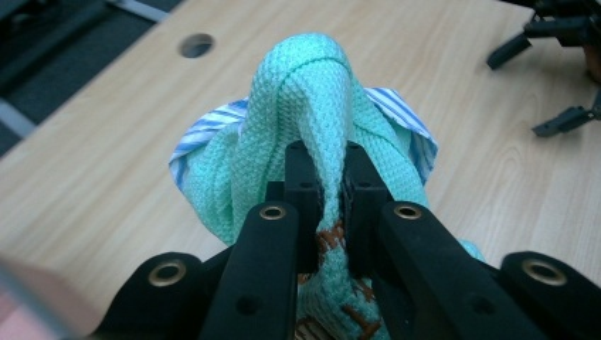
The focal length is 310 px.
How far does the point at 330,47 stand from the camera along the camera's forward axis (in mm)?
109

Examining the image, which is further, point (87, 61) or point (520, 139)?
point (87, 61)

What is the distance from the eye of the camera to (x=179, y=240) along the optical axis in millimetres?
288

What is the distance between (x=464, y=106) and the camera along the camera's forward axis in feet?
1.07

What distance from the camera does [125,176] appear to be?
12.88 inches

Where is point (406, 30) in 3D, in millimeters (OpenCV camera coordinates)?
(133, -177, 387)

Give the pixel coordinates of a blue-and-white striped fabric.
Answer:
(397, 106)

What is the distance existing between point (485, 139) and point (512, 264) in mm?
286

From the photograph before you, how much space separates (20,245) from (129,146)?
138 mm

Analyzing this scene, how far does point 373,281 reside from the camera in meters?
0.09

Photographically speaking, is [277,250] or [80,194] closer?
[277,250]

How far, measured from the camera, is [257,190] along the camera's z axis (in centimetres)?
12.1

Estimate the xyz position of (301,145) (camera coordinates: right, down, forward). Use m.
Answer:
(0.000, -0.009, 0.109)

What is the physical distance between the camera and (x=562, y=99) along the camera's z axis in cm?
31.9

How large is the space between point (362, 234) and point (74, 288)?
308 millimetres

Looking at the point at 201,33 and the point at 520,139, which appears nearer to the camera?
the point at 520,139

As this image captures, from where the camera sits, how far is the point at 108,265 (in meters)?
0.28

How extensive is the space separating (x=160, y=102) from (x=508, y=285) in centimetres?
38.9
